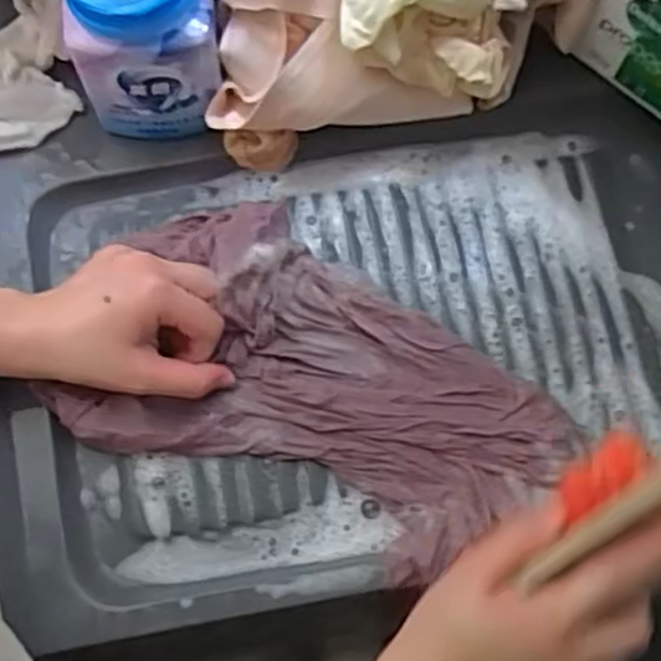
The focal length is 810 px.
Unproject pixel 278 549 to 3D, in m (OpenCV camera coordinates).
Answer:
(-0.033, 0.140, 0.497)

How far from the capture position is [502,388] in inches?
20.79

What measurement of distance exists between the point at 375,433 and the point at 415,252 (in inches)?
5.08

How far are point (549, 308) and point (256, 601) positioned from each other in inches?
10.84

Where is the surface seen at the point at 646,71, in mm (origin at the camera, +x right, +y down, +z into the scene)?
(201, -162, 539)

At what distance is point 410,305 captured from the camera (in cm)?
54.8

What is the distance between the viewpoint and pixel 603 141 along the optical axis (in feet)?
1.939

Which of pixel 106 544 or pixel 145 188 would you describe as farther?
pixel 145 188

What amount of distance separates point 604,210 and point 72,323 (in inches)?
14.51

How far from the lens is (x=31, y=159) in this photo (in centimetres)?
55.6

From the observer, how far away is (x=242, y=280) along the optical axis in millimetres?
502

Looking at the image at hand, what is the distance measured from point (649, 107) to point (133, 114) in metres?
0.346

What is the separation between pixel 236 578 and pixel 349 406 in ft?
0.424

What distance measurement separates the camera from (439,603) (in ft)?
1.347

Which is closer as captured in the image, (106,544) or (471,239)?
(106,544)

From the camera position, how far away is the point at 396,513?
1.647 ft

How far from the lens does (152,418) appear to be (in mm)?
497

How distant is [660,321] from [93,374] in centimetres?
37.7

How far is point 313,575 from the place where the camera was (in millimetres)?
480

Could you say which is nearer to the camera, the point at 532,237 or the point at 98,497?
the point at 98,497

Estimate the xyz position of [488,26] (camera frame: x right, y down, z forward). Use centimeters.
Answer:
(9.7, -18.4, 52.0)
